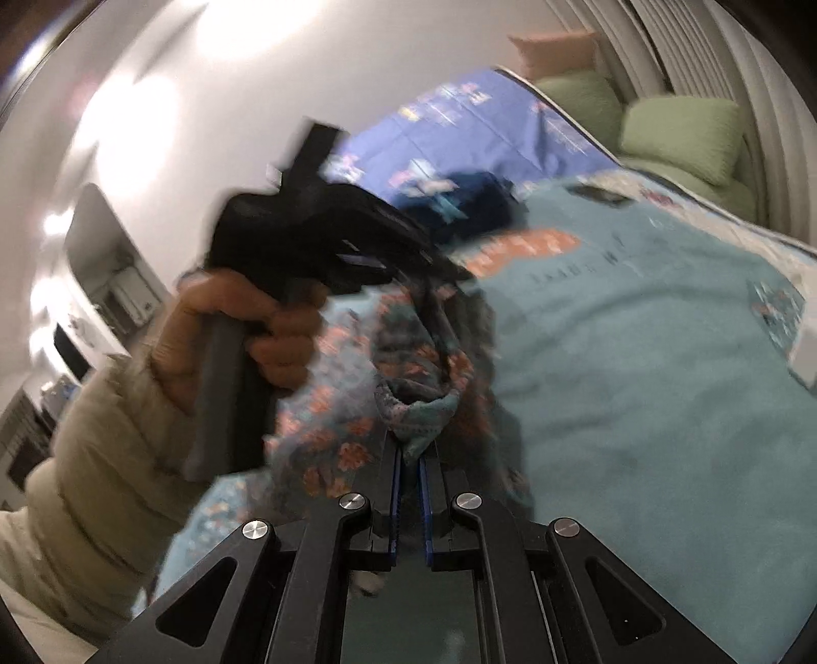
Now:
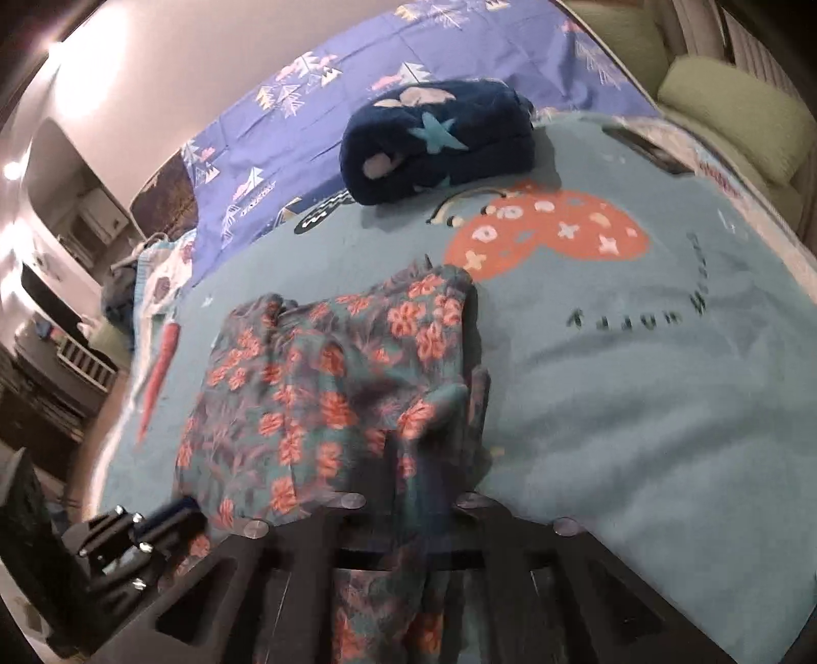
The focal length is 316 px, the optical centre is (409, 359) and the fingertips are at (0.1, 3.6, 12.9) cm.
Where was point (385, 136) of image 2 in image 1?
[416, 214]
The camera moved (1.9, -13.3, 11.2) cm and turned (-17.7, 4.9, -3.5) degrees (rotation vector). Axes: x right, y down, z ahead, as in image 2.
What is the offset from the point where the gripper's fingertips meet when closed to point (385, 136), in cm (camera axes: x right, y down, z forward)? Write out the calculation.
Match in image 1: (416, 214)
Lens distortion: too large to triangulate
Depth ≈ 23.9 cm
Right of the camera ≈ -2.2 cm
Down from the camera ≈ -20.7 cm
From the fingertips = (right, down, depth) - fingertips = (-2.2, -20.7, 23.9) - (0.1, 3.6, 12.9) = (-2.3, -24.3, 11.0) cm
Between the fingers? no
